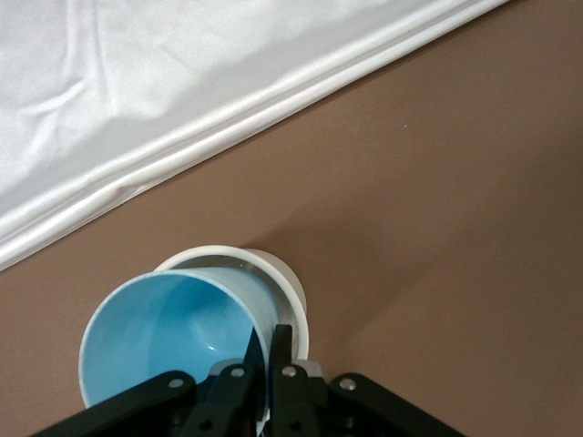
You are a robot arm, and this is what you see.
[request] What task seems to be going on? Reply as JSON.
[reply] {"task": "picking up or placing a blue cup with the gripper"}
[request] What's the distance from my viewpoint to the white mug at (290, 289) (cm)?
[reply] 18.0
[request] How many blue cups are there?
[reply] There is one blue cup.
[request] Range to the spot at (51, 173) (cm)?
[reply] 27.3
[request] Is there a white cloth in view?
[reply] Yes, there is a white cloth in view.
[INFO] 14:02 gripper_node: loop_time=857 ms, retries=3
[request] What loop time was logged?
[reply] The logged loop time was 857 ms.
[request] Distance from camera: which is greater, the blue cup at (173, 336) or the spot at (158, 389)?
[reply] blue cup at (173, 336)
